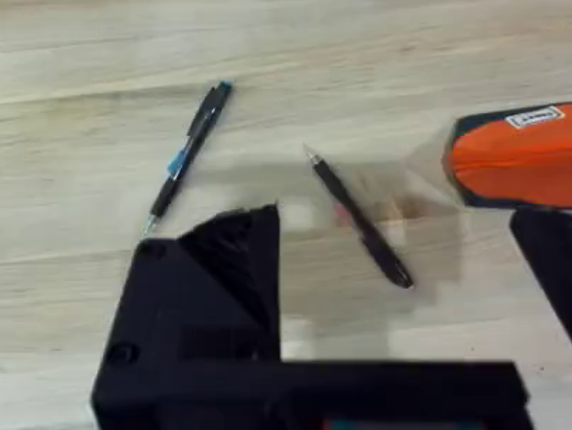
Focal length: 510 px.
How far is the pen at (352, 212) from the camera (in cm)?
42.5
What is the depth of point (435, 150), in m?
0.44
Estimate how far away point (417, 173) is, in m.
0.44
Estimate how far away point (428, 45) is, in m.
0.45
